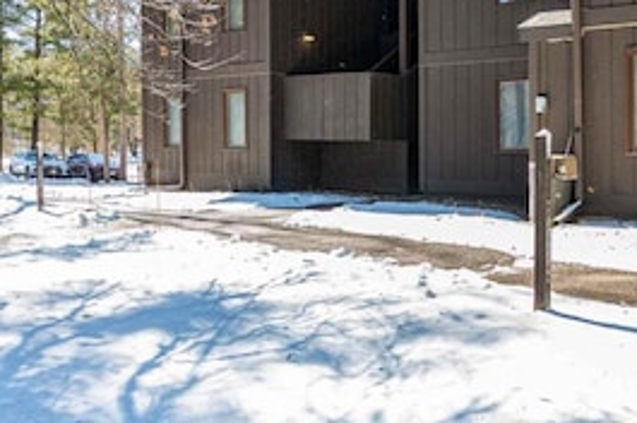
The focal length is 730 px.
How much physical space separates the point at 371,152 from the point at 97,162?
1545 cm

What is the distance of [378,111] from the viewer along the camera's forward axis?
13641 mm

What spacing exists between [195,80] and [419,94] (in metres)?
5.67

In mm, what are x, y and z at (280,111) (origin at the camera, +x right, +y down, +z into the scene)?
(-746, -2094, 15159)

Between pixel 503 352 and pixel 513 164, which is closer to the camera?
pixel 503 352

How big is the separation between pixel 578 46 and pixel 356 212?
3.96 metres

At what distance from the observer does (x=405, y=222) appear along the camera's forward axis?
954 centimetres

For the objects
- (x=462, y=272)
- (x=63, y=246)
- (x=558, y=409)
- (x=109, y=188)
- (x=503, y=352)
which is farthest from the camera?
(x=109, y=188)

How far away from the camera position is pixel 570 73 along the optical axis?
29.8 ft

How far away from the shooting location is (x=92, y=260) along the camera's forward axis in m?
7.06

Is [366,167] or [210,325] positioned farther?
[366,167]

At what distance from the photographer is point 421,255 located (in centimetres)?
713

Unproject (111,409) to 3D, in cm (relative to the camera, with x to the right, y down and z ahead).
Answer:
(-91, 88, 352)

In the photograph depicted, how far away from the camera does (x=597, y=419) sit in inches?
123

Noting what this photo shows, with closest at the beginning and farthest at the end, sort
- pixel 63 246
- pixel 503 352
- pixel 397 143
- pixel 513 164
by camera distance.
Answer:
pixel 503 352 < pixel 63 246 < pixel 513 164 < pixel 397 143

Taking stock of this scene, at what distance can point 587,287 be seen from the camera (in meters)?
5.52

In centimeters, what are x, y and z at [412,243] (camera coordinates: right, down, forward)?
(104, 34, 791)

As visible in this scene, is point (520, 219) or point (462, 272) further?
point (520, 219)

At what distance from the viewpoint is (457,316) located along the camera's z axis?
15.4 ft

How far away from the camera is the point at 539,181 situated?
475cm

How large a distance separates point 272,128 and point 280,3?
8.43 ft

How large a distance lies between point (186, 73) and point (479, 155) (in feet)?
24.7

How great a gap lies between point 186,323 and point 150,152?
44.0 feet
